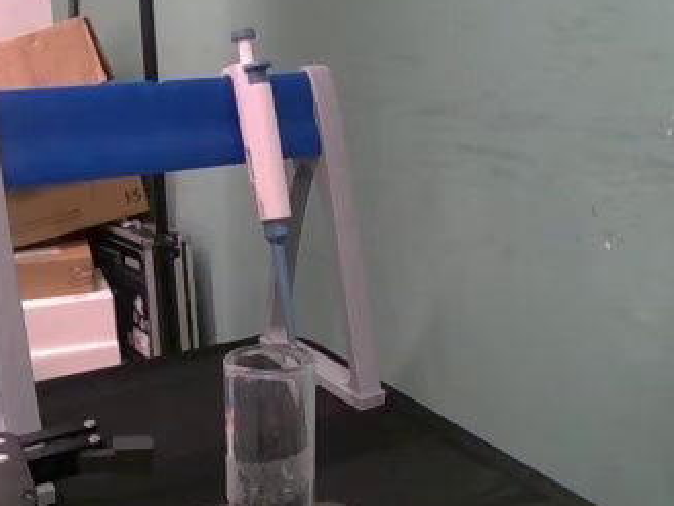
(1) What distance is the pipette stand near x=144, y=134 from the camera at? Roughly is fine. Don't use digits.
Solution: Fifty-eight centimetres
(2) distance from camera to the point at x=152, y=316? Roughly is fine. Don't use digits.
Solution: One hundred sixty-nine centimetres
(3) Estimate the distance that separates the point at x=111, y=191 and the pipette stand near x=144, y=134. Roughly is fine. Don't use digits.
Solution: One hundred thirty-one centimetres
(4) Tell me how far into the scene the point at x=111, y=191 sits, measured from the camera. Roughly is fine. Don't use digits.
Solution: One hundred eighty-three centimetres
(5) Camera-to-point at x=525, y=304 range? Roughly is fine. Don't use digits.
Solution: Ninety-seven centimetres
